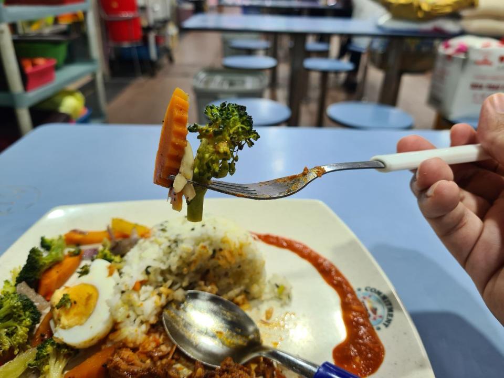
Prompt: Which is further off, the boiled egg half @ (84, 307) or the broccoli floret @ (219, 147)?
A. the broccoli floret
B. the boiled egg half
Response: B

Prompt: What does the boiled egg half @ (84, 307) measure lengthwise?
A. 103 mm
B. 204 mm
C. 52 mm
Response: C

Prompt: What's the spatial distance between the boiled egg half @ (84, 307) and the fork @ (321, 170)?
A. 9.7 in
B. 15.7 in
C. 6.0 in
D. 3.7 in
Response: C

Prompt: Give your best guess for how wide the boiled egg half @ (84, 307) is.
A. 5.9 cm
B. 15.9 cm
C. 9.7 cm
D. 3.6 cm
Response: D

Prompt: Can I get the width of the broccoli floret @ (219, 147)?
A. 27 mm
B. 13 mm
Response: A

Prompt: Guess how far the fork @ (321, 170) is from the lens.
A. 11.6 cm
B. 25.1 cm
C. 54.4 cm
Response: B

